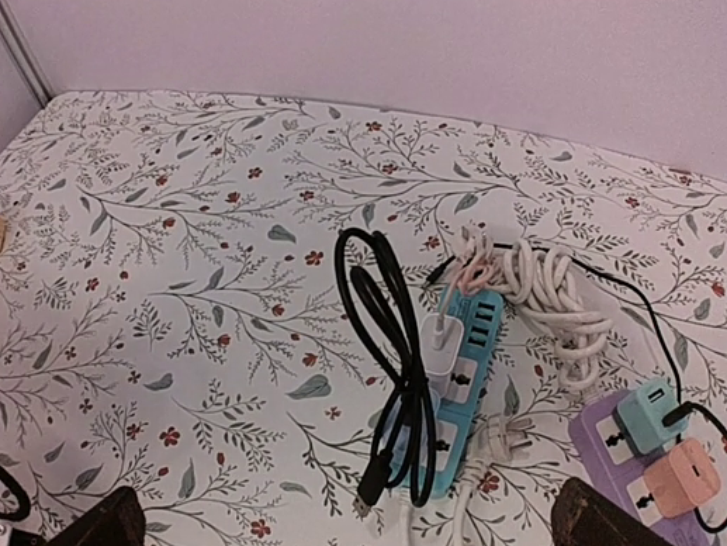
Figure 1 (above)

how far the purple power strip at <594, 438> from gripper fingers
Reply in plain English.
0.259 m, roughly.

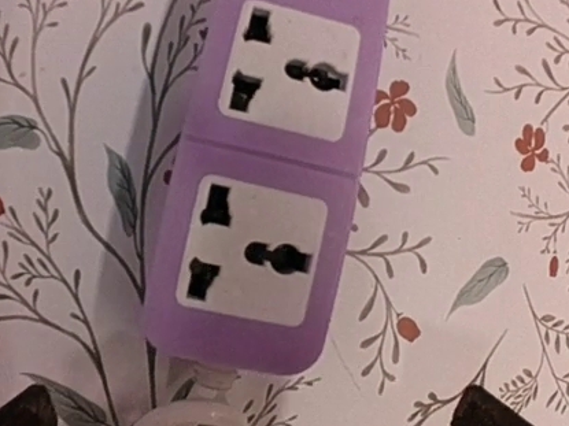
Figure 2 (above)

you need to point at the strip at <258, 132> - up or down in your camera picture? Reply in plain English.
Needs to go up.

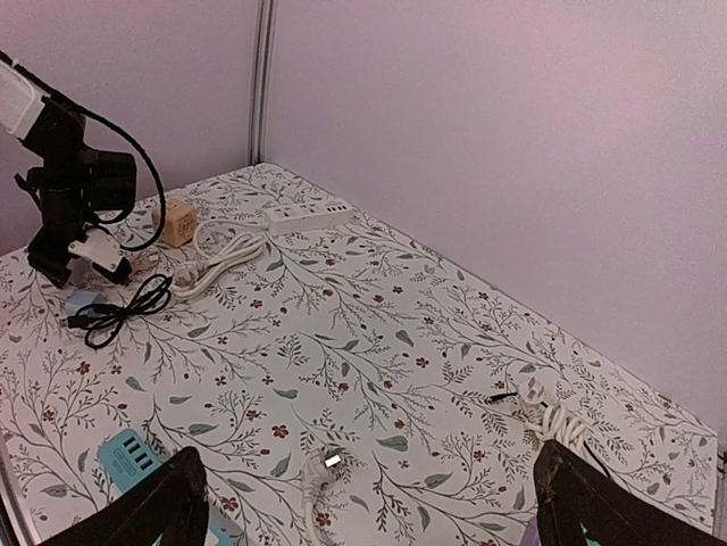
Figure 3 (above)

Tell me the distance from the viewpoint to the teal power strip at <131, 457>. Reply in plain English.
It's 0.283 m away.

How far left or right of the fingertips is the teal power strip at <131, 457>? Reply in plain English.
That's 0.215 m to the left.

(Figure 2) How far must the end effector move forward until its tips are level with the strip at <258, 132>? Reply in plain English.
0.052 m or so.

